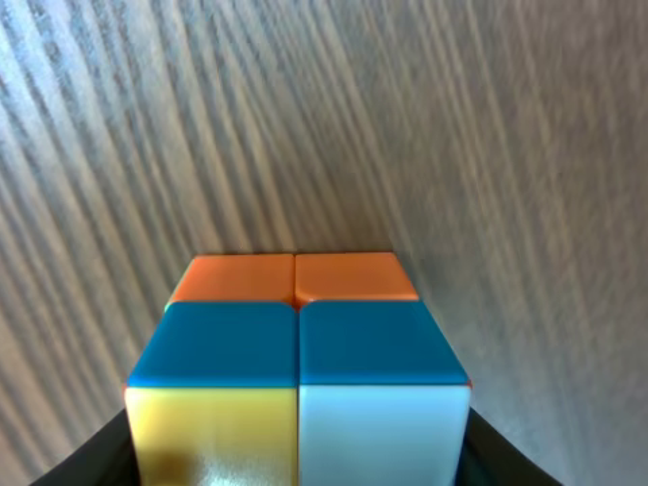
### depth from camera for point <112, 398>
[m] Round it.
0.12

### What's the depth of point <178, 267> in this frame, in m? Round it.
0.11

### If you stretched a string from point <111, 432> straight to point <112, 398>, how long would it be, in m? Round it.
0.06

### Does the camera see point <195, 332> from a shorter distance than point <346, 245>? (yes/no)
Yes.

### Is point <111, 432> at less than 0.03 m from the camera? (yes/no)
No.

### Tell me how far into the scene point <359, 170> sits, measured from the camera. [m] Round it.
0.10

